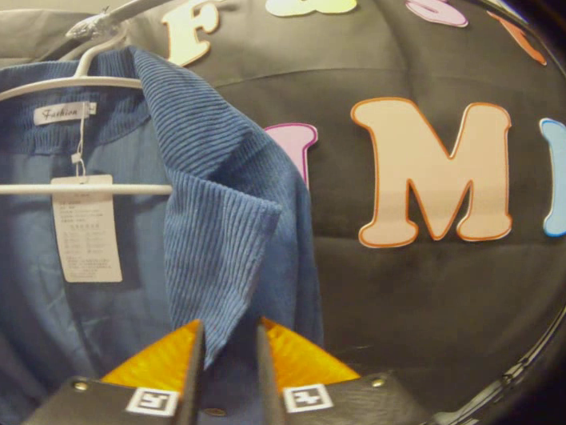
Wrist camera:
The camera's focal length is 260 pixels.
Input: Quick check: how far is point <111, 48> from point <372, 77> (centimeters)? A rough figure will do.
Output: 45
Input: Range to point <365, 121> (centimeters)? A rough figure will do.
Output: 41
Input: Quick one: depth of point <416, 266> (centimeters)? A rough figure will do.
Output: 46
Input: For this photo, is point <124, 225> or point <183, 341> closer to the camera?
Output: point <183, 341>
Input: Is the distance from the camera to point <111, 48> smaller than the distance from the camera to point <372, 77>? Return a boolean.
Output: True
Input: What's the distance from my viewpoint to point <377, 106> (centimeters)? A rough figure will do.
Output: 40
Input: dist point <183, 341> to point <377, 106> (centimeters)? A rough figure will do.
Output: 46
